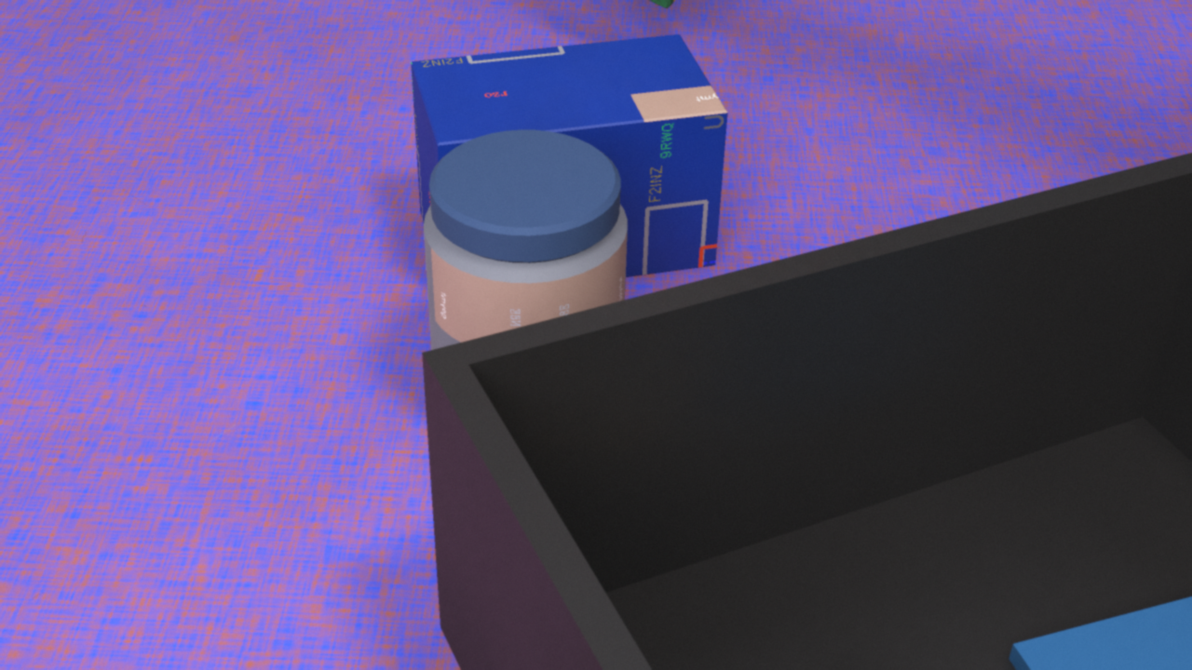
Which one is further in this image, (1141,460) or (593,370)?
(1141,460)

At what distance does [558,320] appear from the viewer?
46.2cm

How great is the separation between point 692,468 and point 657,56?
23.3 centimetres

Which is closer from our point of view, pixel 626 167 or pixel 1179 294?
pixel 1179 294

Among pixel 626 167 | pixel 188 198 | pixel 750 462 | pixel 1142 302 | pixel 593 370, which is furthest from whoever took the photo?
pixel 188 198

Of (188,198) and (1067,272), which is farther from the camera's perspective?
(188,198)

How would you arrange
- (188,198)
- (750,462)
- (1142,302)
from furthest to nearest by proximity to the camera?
1. (188,198)
2. (1142,302)
3. (750,462)

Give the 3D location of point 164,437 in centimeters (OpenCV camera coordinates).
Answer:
(-16.6, 4.0, 59.6)

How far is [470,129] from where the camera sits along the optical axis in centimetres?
62.5

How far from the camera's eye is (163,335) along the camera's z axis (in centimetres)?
64.5

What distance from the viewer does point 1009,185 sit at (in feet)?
2.451

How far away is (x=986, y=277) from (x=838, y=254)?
6.2cm

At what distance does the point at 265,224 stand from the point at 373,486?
184 mm

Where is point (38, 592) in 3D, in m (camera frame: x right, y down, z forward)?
(-0.192, 0.089, 0.533)

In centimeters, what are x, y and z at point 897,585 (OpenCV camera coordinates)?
(10.5, 8.7, 53.8)

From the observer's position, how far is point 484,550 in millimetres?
438

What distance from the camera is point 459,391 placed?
1.430ft

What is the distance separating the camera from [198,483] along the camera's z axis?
0.577 m

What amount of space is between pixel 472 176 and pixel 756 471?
0.145 metres

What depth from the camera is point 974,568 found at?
54.5cm

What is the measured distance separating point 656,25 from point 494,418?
0.489m

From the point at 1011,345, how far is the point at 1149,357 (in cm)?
7.5

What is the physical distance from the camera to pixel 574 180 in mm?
553
